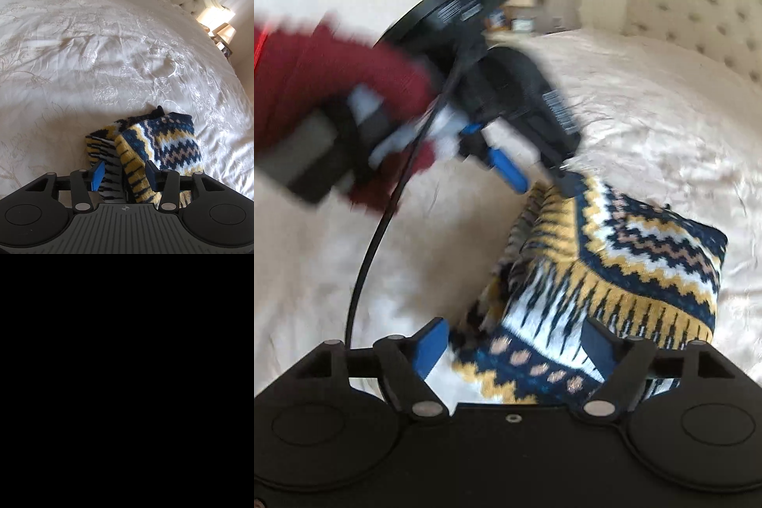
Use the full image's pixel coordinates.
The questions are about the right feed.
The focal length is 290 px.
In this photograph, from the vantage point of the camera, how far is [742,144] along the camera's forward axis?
0.508m

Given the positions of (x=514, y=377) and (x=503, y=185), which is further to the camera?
(x=503, y=185)

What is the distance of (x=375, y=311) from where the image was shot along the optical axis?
22.5 cm

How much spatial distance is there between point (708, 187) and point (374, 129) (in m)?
0.449

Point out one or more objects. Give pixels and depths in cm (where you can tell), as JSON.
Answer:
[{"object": "embroidered bedspread", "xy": [687, 117], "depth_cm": 54.2}, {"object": "tufted headboard", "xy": [747, 35]}, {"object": "dark red glove", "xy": [316, 90], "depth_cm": 9.2}, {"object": "black cable", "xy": [367, 266]}, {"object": "sweater", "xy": [636, 250], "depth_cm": 23.3}]

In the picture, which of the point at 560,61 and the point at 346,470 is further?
the point at 560,61

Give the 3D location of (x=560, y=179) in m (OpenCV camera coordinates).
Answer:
(0.036, -0.052, 0.196)

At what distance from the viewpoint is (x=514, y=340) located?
17.5 cm

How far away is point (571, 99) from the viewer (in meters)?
0.505

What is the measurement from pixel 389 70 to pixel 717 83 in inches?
46.89

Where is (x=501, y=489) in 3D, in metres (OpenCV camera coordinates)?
(-0.001, 0.038, 0.036)

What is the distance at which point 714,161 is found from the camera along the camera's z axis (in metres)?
0.423

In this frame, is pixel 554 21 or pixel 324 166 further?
pixel 554 21

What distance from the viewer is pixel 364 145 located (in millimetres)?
121

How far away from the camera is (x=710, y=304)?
0.198 m

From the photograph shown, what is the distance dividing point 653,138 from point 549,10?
1315 millimetres

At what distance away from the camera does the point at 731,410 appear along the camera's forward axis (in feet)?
0.144

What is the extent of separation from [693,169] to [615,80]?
0.387 meters
